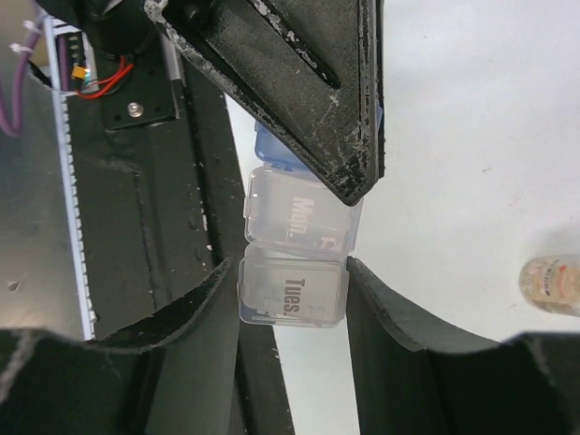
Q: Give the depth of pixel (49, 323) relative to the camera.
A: About 33.9 centimetres.
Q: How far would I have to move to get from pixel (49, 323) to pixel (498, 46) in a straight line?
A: About 52.0 centimetres.
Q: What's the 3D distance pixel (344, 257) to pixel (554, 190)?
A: About 31.8 centimetres.
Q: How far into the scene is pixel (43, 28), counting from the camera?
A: About 38.5 centimetres.
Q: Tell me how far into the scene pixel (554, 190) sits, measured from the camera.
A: About 34.7 centimetres.
